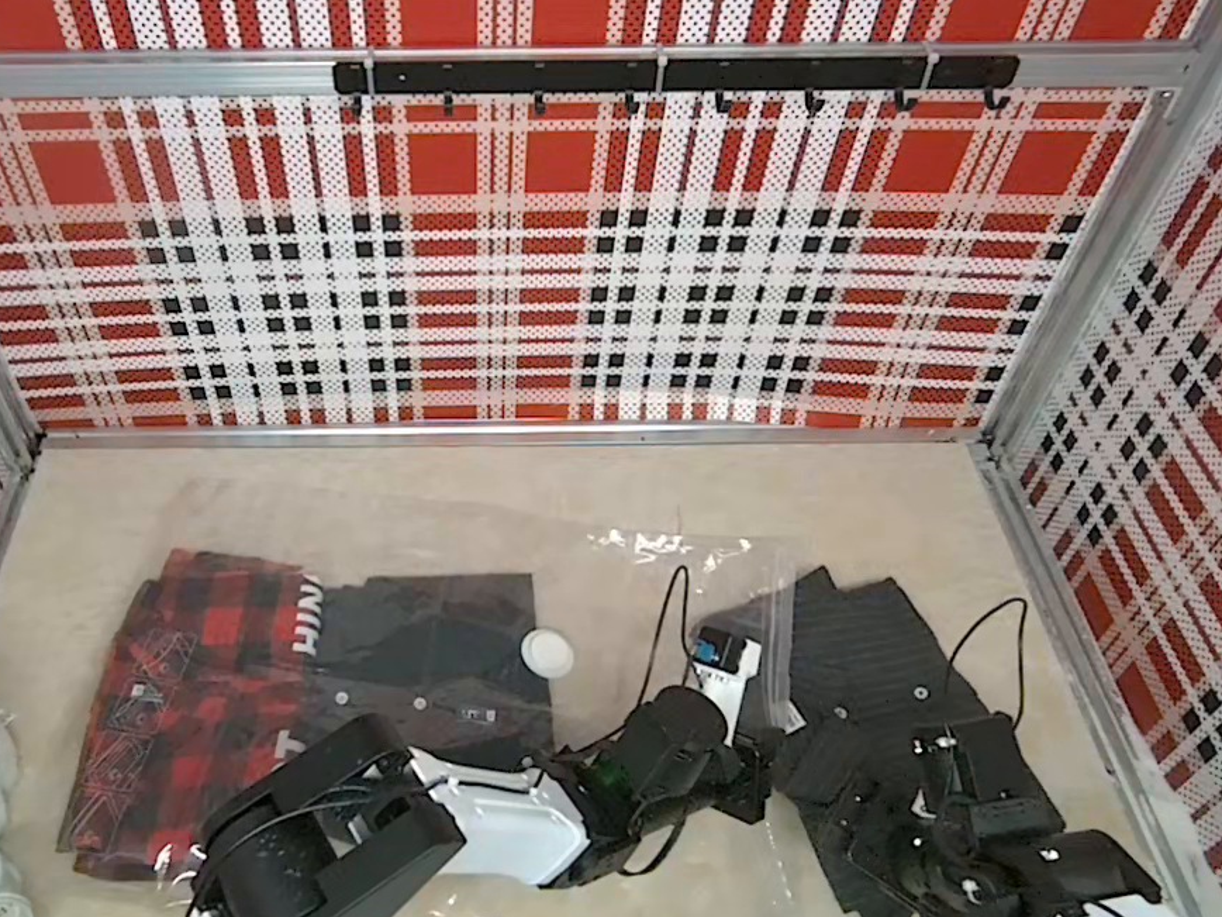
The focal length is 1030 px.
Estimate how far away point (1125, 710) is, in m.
1.056
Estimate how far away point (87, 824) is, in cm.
88.9
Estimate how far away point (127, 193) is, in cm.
102.9
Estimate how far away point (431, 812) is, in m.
0.543
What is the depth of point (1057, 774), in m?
0.953
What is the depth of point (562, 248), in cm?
110.2
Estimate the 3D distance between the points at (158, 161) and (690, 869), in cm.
82.8
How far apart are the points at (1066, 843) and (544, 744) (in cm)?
45.6
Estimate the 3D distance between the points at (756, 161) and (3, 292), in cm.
80.0
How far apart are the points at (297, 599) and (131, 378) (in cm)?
38.3
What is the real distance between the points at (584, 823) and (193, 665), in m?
0.466
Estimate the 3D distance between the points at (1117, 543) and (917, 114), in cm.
48.5
